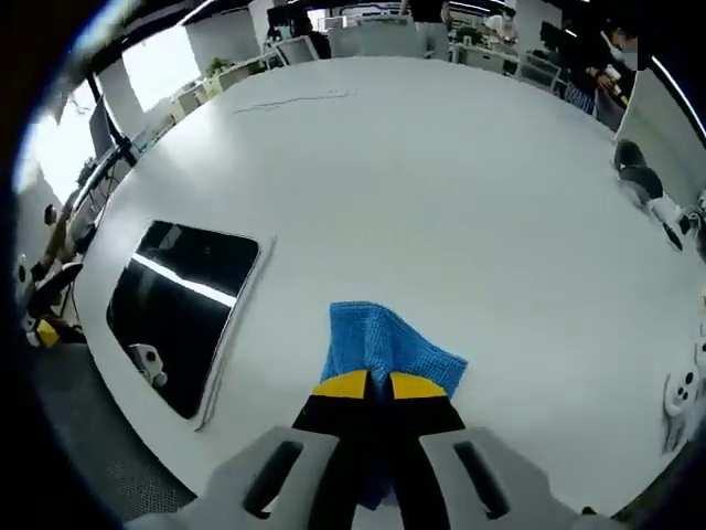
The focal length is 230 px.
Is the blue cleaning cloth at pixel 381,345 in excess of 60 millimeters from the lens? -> yes
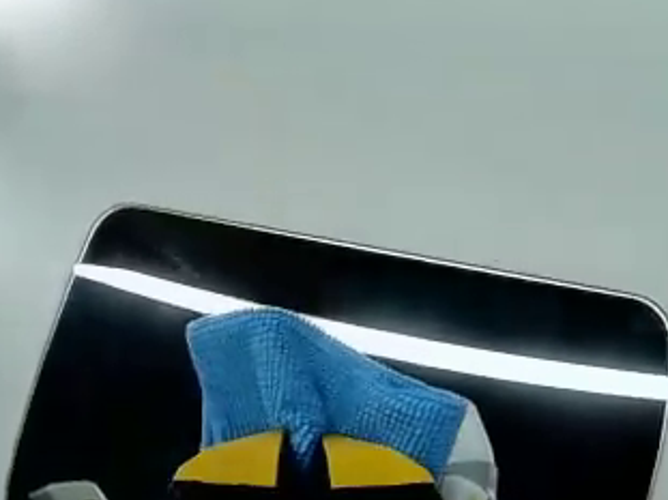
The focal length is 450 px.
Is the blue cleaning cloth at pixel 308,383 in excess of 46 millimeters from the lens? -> yes
